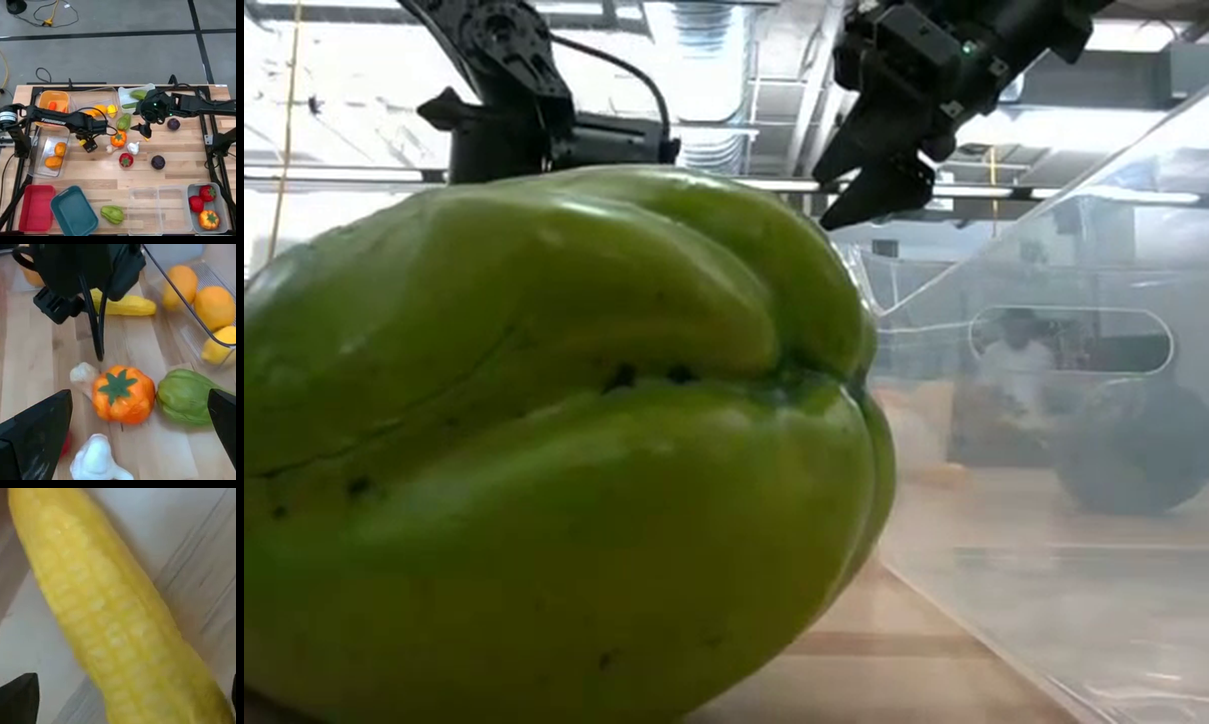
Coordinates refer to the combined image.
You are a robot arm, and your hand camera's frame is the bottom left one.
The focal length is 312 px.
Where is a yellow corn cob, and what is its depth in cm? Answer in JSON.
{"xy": [124, 651], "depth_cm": 9.6}
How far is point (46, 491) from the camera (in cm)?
9.7
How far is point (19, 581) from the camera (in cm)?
13.2
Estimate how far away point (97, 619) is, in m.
0.096
